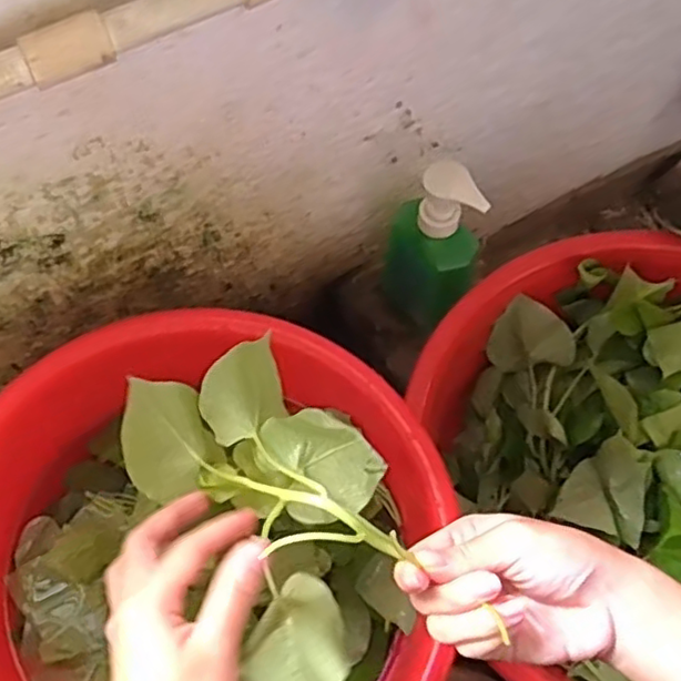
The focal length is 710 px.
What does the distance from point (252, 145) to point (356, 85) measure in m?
0.090

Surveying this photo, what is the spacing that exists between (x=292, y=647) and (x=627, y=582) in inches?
6.23

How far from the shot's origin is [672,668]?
0.323m

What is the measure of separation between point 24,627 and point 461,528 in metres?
0.355

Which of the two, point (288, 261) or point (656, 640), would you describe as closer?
point (656, 640)

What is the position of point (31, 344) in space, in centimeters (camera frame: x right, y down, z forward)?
(-27.4, 0.4, 60.1)

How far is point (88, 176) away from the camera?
0.482 metres

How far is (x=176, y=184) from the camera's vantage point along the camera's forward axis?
0.536 meters

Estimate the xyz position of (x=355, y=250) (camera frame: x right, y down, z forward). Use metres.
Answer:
(0.011, -0.093, 0.757)

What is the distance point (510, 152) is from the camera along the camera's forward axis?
0.765m

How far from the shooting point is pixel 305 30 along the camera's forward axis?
0.477m

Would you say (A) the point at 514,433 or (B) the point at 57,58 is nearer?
(B) the point at 57,58

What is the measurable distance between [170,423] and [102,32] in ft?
0.666

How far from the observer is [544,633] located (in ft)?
1.089

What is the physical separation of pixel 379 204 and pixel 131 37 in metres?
0.375

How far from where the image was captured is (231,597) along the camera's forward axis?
0.950ft

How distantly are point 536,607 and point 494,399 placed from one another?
35.9 cm

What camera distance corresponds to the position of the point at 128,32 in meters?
0.366

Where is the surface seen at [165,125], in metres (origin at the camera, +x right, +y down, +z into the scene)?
(-0.122, -0.145, 0.483)

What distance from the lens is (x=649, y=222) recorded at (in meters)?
0.977
